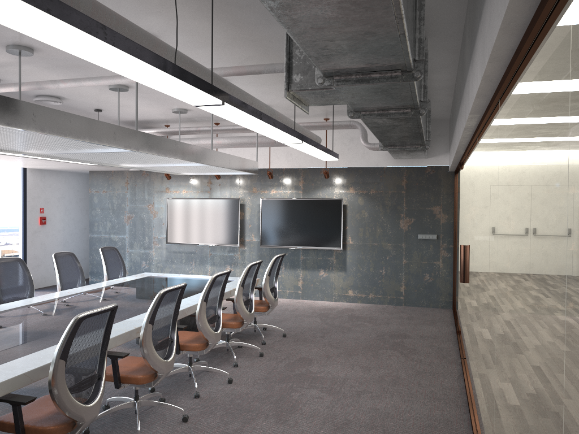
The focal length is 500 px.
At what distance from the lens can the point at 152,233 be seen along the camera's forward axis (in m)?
10.6

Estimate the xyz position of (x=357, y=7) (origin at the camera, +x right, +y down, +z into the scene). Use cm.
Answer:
(30, -93, 221)

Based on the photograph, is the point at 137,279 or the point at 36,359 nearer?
the point at 36,359

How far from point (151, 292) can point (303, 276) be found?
410cm

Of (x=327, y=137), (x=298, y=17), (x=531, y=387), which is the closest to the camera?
(x=531, y=387)

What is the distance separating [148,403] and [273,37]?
3.39 m

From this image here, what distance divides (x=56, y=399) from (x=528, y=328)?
2605 mm

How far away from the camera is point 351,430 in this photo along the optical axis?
403 cm

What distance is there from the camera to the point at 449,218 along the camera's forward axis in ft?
29.1

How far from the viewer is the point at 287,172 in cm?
970

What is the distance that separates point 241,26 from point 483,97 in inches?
90.6

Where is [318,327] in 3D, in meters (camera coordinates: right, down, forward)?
(0.43, 1.64, 7.46)

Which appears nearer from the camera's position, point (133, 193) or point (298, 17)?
point (298, 17)

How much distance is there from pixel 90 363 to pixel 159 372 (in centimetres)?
80

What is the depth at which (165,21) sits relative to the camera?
13.9 ft

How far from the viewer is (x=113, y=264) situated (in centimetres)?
750

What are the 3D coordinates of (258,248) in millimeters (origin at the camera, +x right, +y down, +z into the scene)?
(-608, 630, 9891)

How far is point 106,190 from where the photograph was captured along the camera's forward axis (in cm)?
1085

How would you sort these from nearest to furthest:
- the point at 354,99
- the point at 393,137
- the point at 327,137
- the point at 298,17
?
the point at 298,17 → the point at 354,99 → the point at 393,137 → the point at 327,137

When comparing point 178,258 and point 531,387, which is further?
point 178,258

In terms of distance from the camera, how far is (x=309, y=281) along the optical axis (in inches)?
379

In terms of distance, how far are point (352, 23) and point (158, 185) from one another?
864cm

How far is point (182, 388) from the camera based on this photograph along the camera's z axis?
4.92m
